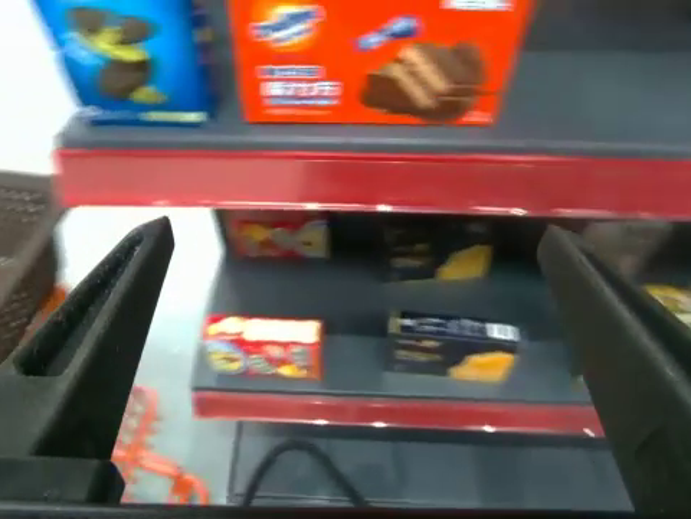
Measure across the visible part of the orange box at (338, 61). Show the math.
Actual size ≈ 17.4 cm
Endpoints: (236, 61), (514, 61)
Size in the image = 514 − 236 = 278 px
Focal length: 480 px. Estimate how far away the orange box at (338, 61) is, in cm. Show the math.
Distance from the camera = focal length × actual size ÷ size in the image = 480 × 17.4 ÷ 278 = 30.0 cm
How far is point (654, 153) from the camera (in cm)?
31.4
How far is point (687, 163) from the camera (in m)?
0.313
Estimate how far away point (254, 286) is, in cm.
82.8
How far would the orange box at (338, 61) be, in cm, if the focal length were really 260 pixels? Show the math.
Distance from the camera = focal length × actual size ÷ size in the image = 260 × 17.4 ÷ 278 = 16.3 cm
